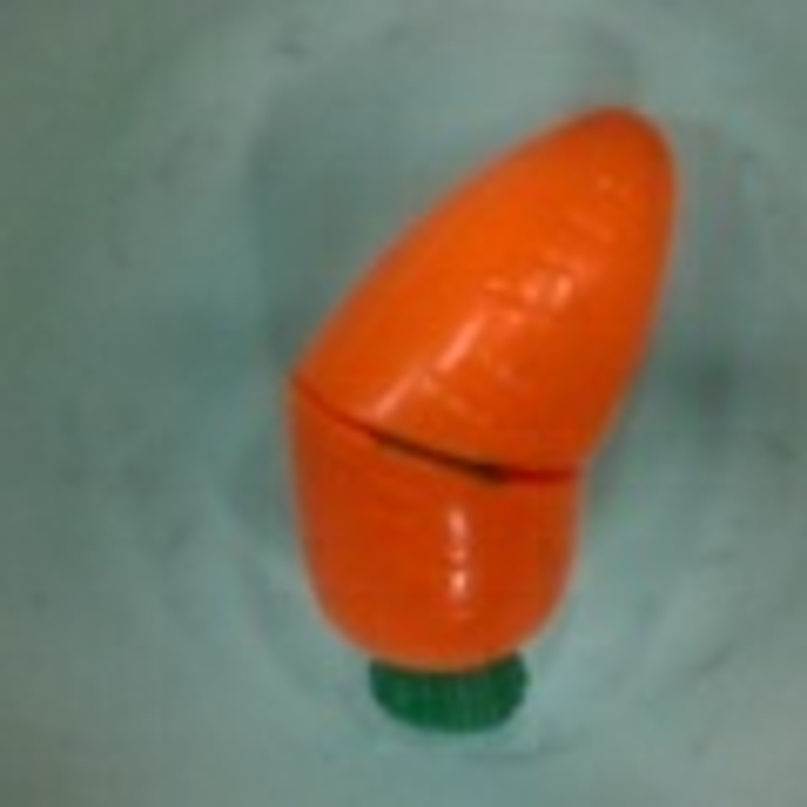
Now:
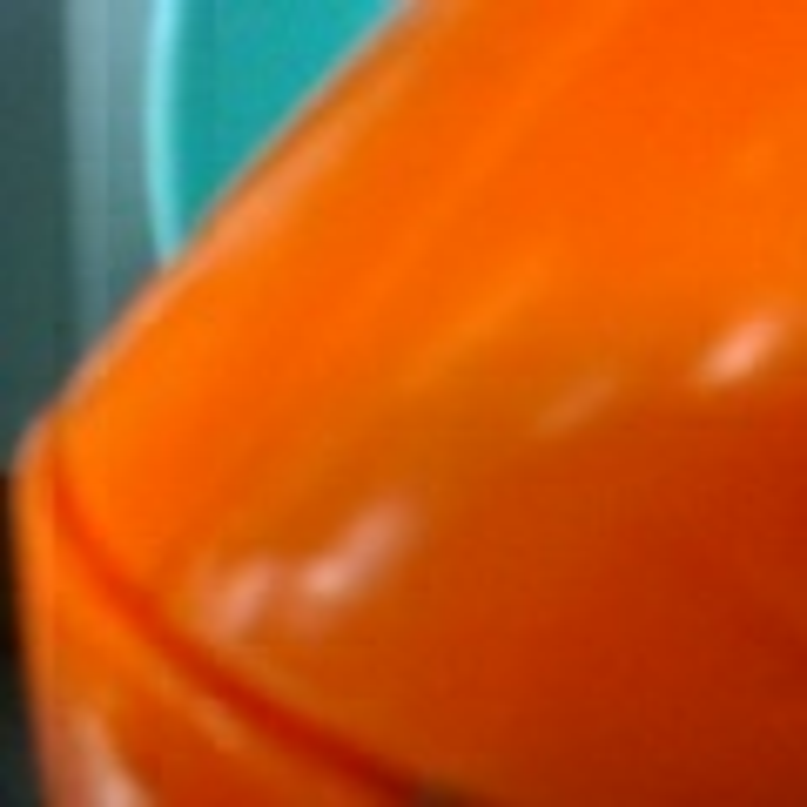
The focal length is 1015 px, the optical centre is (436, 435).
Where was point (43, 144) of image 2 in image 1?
out of view
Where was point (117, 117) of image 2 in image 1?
out of view
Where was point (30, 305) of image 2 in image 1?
out of view
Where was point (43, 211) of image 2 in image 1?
out of view
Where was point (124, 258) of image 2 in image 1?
out of view
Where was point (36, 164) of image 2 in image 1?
out of view
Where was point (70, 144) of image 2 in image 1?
out of view
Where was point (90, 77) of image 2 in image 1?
out of view
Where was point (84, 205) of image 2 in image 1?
out of view
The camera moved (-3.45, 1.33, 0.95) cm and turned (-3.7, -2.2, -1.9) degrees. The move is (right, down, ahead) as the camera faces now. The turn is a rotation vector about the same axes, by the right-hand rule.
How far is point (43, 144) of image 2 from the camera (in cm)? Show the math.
Same point in image 1: out of view, so can't triangulate
Estimated depth: about 12.9 cm
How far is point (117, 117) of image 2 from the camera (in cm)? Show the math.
Same point in image 1: out of view, so can't triangulate
Estimated depth: about 12.7 cm
